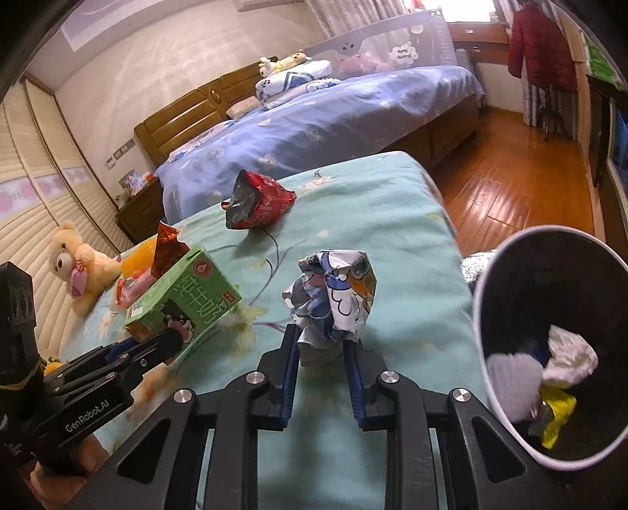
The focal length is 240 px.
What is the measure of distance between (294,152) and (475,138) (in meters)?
1.303

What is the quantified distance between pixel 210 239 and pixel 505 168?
1.282 m

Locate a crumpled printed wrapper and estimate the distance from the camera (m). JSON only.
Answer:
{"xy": [334, 298], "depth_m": 0.094}

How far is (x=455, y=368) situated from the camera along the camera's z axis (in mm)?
99

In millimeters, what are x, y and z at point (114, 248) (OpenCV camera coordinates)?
(-1468, -157, 1268)

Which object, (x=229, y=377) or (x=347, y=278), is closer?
(x=347, y=278)

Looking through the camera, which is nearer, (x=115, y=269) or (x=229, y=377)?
(x=229, y=377)

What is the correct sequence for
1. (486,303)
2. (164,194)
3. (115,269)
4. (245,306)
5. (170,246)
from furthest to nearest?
1. (164,194)
2. (115,269)
3. (170,246)
4. (245,306)
5. (486,303)

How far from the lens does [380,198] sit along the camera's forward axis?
20.6 cm

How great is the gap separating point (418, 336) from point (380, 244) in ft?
0.257

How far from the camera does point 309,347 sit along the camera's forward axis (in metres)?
0.099

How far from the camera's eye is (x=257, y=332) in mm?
158

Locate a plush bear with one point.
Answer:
(79, 267)

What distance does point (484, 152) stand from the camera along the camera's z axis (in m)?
0.976

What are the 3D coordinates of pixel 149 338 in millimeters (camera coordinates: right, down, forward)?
(-113, 46, 128)

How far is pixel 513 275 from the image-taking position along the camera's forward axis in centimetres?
15.7

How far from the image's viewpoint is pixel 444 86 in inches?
28.75

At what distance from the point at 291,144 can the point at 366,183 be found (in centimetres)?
34.9

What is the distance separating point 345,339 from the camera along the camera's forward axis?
100 mm
